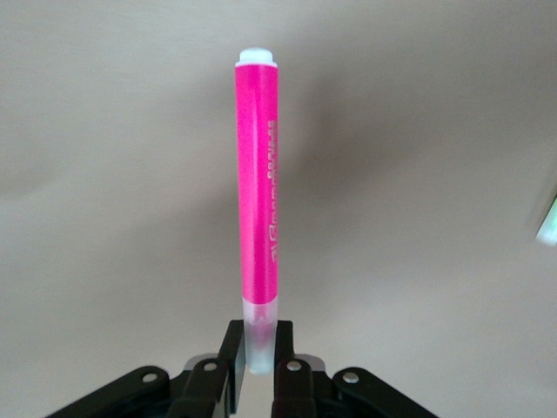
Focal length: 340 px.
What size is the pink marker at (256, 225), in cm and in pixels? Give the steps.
Physical size ~ 12.6 cm
Opposite edges: (256, 48), (256, 374)
Size in pixels = 374 - 48 = 326 px
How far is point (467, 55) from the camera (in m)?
0.229
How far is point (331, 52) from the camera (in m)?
0.225
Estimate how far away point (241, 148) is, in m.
0.122
